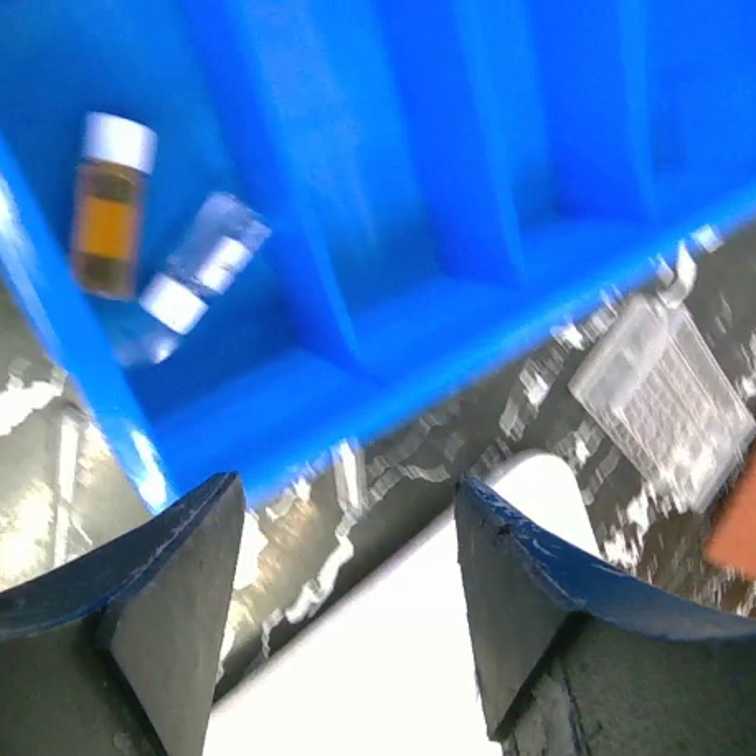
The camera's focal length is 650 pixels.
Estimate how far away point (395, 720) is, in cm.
39.9
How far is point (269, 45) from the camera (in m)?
0.252
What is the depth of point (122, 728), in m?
0.074
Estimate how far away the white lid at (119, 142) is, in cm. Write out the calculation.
True size ≈ 1.5 cm
Edges: (114, 162), (126, 119)
Size in the image = sqrt((126 - 114)^2 + (162 - 119)^2) = 45 px
Distance from the camera = focal length * true size / size in the image = 650 * 1.5 / 45 = 21.7 cm
